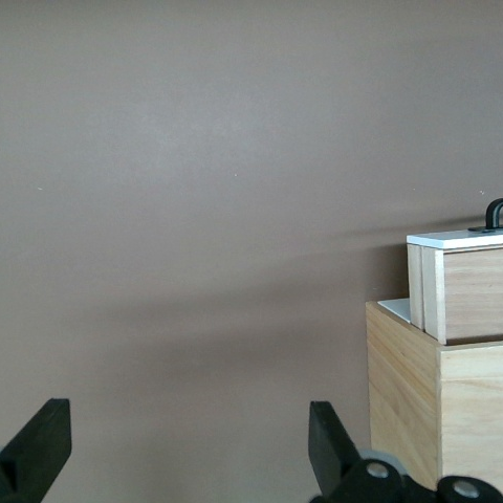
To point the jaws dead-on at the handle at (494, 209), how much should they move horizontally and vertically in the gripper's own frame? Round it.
The gripper should go 31 cm right and 9 cm up.

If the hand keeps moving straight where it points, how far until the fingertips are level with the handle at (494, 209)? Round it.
28 cm.

